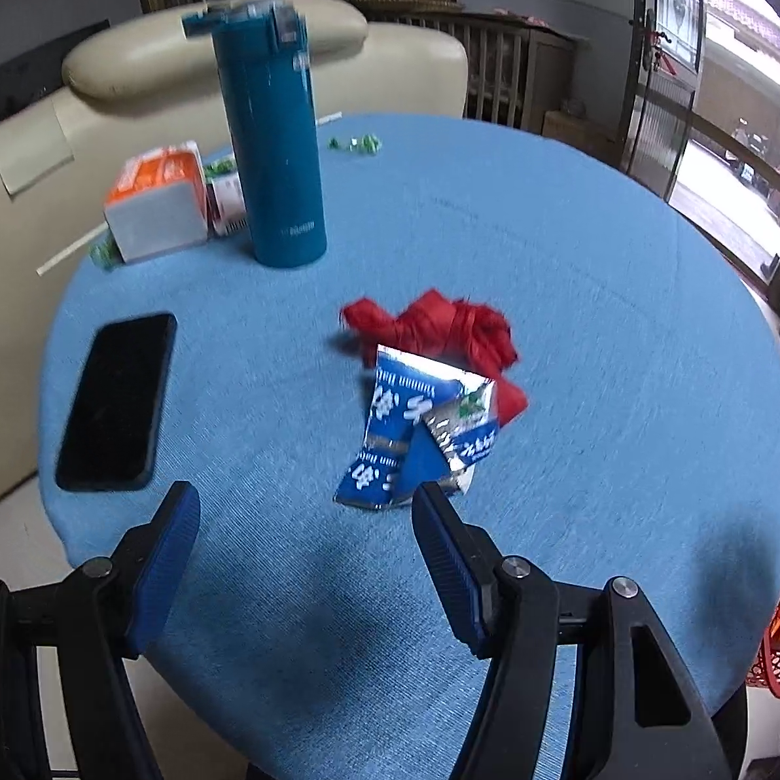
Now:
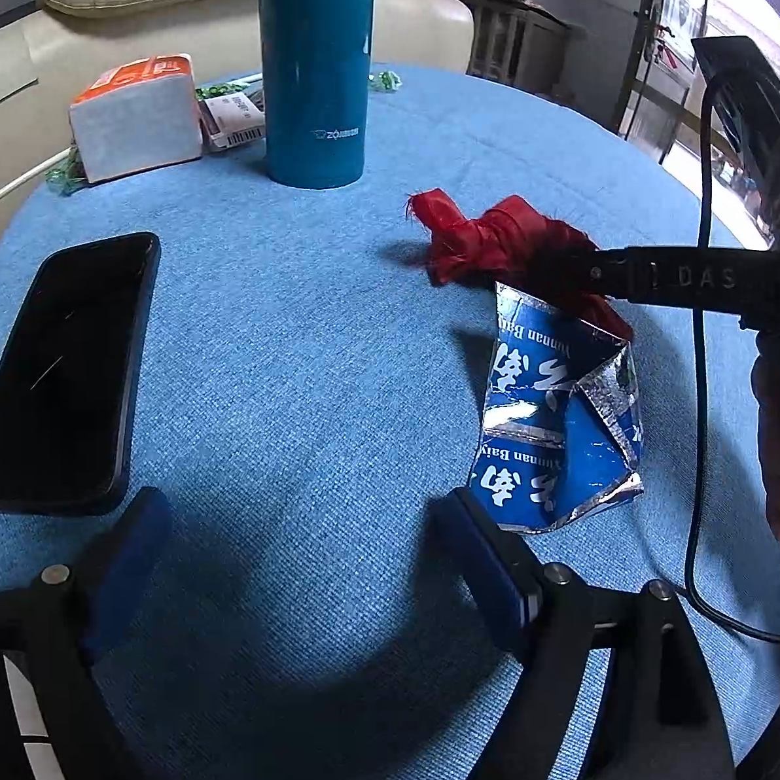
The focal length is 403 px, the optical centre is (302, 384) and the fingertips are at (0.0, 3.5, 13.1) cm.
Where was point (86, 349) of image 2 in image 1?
[129, 393]
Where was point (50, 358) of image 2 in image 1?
[106, 400]
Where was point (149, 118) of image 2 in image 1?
[165, 214]
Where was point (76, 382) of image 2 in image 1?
[123, 415]
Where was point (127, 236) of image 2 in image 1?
[154, 314]
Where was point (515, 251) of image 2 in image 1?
[426, 338]
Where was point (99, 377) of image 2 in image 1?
[137, 412]
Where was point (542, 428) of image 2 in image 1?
[403, 443]
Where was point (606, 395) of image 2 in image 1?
[445, 422]
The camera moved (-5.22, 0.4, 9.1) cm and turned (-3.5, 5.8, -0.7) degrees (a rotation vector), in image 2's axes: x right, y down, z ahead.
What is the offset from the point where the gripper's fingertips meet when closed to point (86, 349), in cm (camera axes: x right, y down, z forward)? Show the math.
Match in image 1: (129, 393)
Lens distortion: too large to triangulate
Estimated depth ≈ 14.7 cm
Right of the camera ≈ -8.8 cm
Down from the camera ≈ -1.5 cm
Offset = (right, down, depth) − fingertips = (-8.8, -1.5, 14.7) − (0.0, 3.5, 13.1) = (-8.8, -5.0, 1.6) cm
Would the fingertips close on that exact spot? no
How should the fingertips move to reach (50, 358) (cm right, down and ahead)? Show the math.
Match in image 1: (106, 400)
Lens distortion: too large to triangulate
Estimated depth ≈ 14.4 cm
Right of the camera ≈ -10.5 cm
Down from the camera ≈ -1.1 cm
Offset = (right, down, depth) − fingertips = (-10.5, -1.1, 14.4) − (0.0, 3.5, 13.1) = (-10.5, -4.6, 1.3) cm
Would the fingertips close on that exact spot? no
